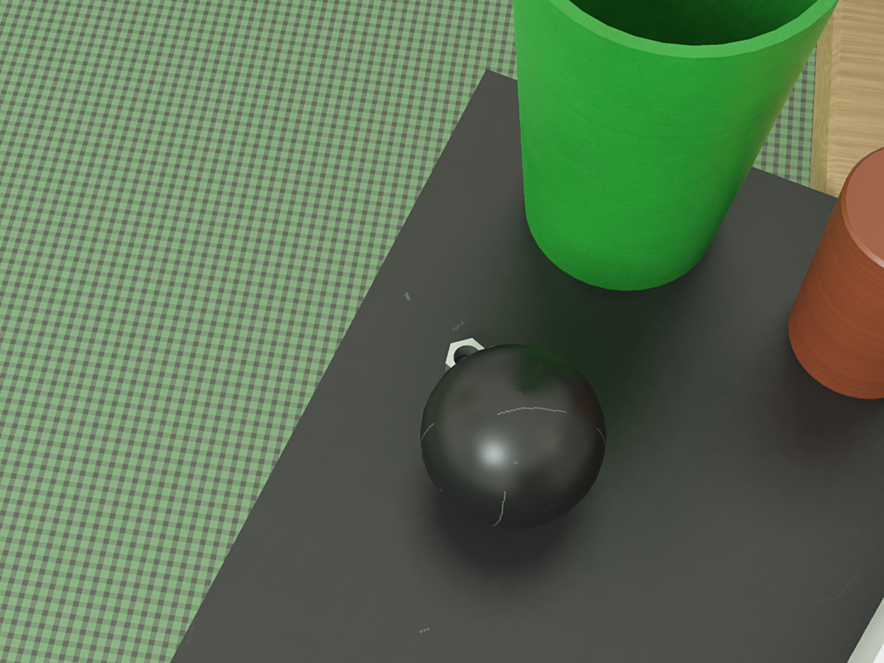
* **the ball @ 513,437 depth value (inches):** 14.6
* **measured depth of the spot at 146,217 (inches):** 45.3
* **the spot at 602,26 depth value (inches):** 13.2
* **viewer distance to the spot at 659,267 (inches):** 16.7
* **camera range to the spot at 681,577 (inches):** 15.7
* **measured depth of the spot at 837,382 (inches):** 16.4
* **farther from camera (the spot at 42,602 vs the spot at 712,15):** spot at 42,602
